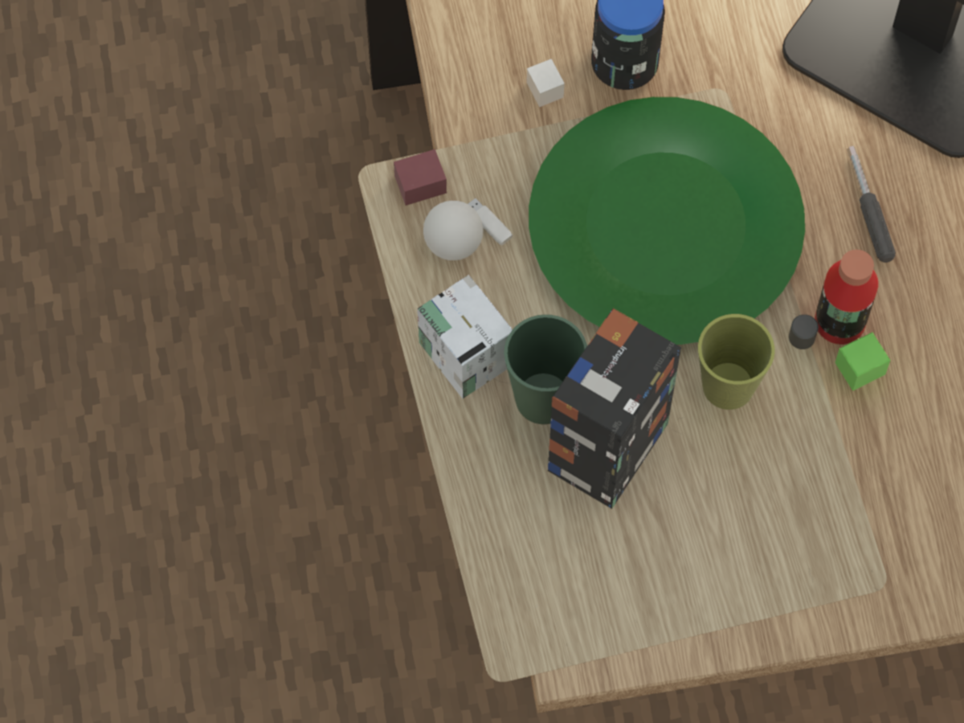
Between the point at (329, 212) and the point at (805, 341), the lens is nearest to the point at (805, 341).
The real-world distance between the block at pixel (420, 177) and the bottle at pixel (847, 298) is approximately 1.4 ft.
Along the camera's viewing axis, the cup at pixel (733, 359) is 8.1 ft out.
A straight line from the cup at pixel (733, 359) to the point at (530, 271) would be 0.7 ft long.
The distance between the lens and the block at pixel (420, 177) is 8.3 ft.
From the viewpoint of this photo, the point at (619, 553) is 7.9 ft away.
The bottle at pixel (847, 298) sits 7.9 ft from the camera.
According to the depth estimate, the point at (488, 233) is 8.3 ft from the camera.
